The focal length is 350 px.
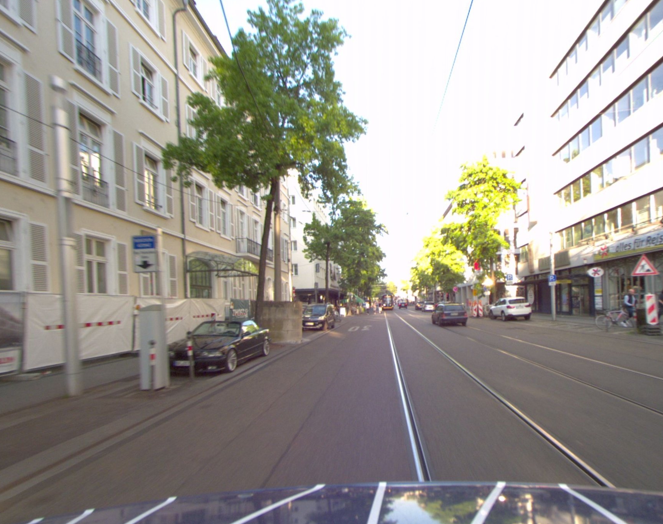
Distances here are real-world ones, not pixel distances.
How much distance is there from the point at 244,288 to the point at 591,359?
68.4ft

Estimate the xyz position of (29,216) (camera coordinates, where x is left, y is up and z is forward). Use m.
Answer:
(7.68, 1.07, 10.68)

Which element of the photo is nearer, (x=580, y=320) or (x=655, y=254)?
(x=655, y=254)

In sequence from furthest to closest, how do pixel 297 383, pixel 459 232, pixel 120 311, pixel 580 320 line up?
pixel 459 232
pixel 580 320
pixel 120 311
pixel 297 383

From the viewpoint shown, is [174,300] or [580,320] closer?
[174,300]

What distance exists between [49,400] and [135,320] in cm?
520

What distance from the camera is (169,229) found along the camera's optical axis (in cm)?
1671

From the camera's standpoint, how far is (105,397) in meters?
7.54

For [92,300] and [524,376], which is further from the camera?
[92,300]

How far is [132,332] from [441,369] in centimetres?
1010

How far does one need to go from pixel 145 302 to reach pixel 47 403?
6008 mm

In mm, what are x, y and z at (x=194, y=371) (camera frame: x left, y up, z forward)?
(3096, -2575, 8478)

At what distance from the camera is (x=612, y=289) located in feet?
64.1

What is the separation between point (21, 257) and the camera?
1031 cm

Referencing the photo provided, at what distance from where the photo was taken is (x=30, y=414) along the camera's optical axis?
21.5 feet

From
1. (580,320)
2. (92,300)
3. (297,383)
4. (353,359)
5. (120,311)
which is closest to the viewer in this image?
(297,383)

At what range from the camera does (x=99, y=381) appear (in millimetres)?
9076

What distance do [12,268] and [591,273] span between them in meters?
26.3

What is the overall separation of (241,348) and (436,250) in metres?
43.0

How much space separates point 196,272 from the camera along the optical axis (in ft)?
61.9

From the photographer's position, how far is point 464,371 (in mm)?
7637

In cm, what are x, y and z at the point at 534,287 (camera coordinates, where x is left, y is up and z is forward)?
(-2002, -245, 3169)

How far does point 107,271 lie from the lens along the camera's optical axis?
13.2 metres
